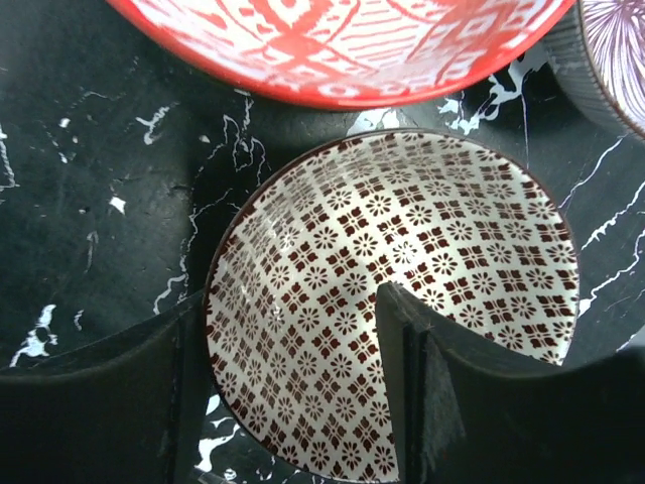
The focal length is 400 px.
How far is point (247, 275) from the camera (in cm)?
12.8
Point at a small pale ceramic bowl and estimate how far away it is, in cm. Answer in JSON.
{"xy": [576, 42], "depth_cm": 10.6}
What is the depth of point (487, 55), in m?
0.08
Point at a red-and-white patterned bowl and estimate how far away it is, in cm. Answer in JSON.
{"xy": [424, 211], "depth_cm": 15.2}
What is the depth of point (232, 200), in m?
0.16
